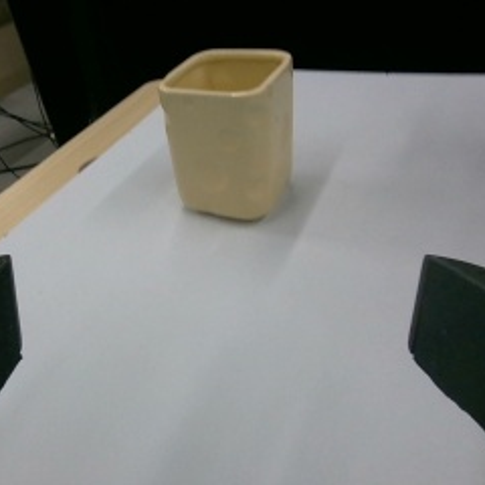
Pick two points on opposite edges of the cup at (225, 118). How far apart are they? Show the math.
Physical size ≈ 13.4 cm
Edges: (225, 49), (225, 217)
Size in pixels = 217 - 49 = 168 px
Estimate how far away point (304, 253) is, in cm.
32.2
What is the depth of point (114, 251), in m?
0.358
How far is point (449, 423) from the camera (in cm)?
21.6
